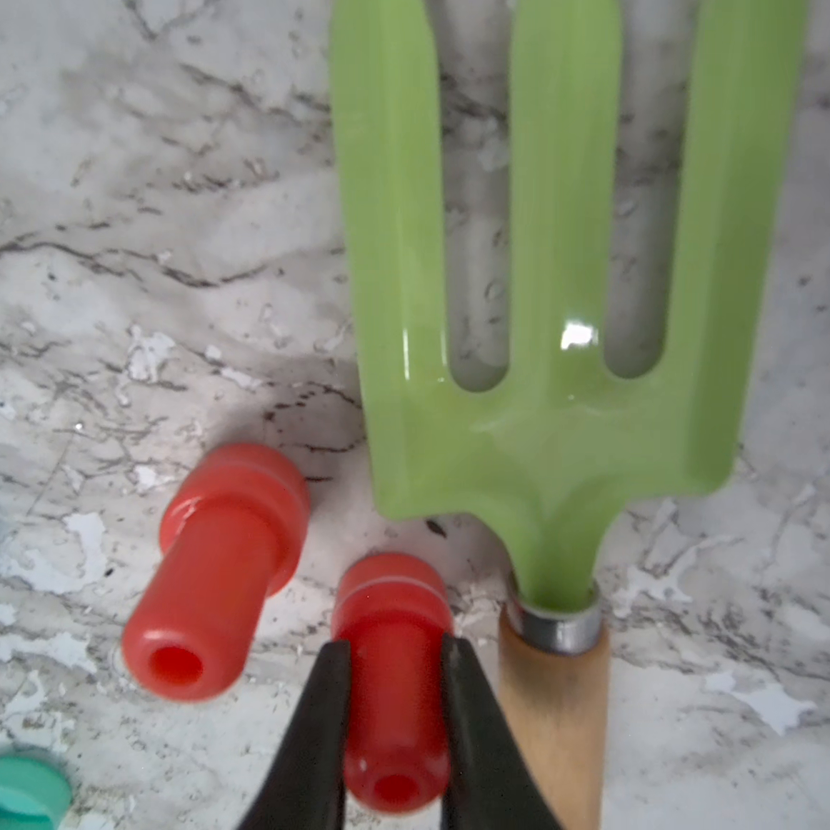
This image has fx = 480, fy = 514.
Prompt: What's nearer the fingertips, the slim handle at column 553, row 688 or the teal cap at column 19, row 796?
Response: The slim handle.

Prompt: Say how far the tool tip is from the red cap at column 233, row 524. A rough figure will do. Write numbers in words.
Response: Four centimetres.

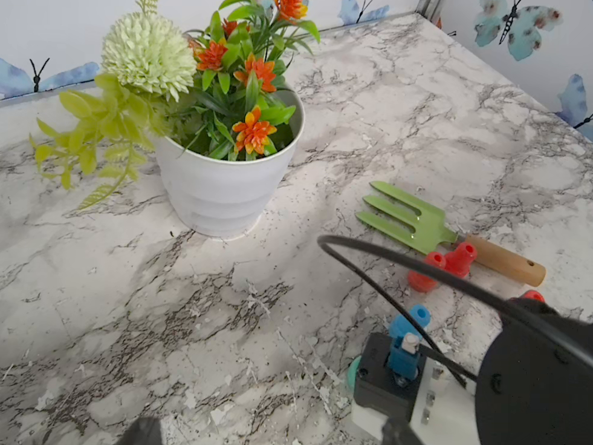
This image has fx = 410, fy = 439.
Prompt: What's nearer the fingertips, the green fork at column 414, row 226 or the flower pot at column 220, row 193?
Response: The flower pot.

